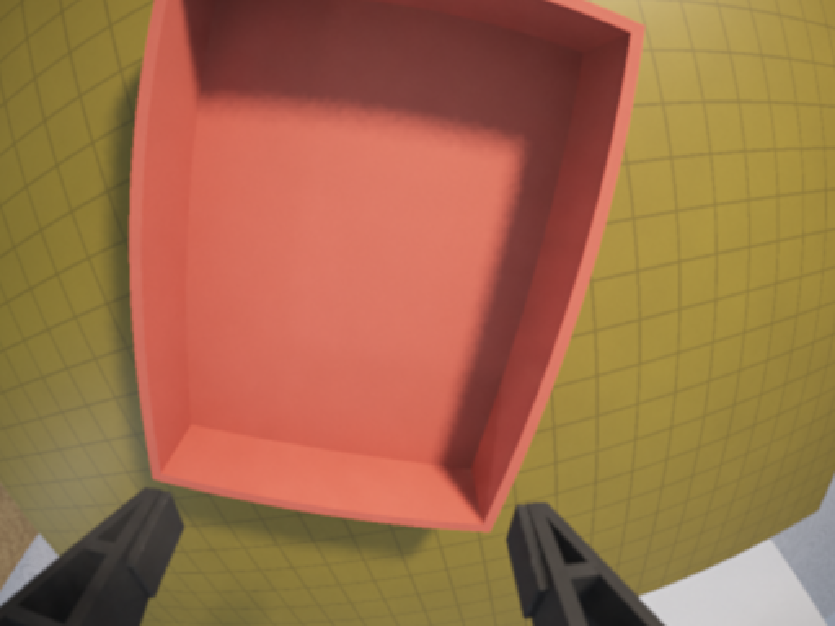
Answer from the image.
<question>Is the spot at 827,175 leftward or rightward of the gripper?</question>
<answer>From what I can see, right.</answer>
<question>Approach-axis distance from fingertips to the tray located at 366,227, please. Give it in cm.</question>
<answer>The tray located at 366,227 is 14cm ahead.</answer>
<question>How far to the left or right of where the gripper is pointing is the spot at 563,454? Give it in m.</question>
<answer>Something like 0.12m right.</answer>
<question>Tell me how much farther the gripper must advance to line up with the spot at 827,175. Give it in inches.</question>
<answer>I'd say 6in.</answer>
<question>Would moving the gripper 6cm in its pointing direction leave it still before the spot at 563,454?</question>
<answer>Yes</answer>
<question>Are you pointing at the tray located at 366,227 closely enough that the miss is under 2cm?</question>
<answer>No</answer>
